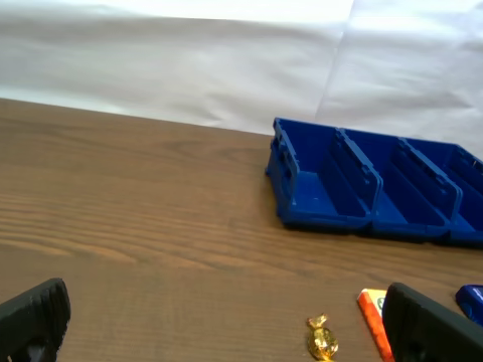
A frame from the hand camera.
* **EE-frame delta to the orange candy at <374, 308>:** 5.2in to the right, 6.4in down and 6.0in forward
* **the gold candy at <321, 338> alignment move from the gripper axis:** 3.0in to the right and 6.2in down
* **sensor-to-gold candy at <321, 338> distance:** 10.4in
